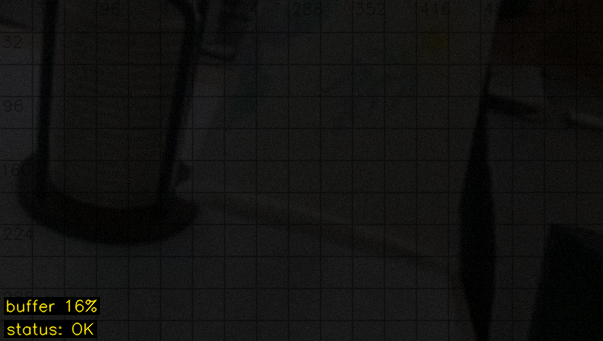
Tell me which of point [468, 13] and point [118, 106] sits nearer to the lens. point [468, 13]
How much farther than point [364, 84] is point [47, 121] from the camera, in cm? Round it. 18 cm
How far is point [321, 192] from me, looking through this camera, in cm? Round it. 14 cm
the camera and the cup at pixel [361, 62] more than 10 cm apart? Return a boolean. true
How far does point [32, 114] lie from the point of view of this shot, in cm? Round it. 46 cm
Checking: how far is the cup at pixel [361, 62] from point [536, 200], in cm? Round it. 225 cm
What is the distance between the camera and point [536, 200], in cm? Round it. 228 cm
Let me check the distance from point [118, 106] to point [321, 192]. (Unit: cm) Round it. 21 cm
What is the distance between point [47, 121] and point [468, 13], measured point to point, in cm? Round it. 24 cm
